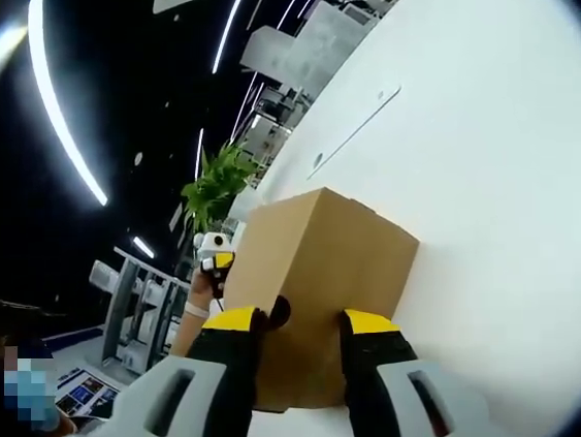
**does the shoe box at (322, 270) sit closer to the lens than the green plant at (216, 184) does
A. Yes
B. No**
A.

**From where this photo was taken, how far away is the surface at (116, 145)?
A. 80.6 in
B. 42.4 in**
A.

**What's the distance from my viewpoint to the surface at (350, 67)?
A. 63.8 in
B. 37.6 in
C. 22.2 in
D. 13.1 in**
C.

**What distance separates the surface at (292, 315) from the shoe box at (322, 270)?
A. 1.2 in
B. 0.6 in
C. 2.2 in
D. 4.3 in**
A.

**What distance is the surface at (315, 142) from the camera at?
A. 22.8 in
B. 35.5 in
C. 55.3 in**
A.

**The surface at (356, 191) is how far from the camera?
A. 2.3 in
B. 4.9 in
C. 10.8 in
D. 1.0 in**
C.

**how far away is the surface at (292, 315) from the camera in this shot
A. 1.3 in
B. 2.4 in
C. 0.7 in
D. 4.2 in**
D.

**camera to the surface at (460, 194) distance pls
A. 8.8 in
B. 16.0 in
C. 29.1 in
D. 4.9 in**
D.

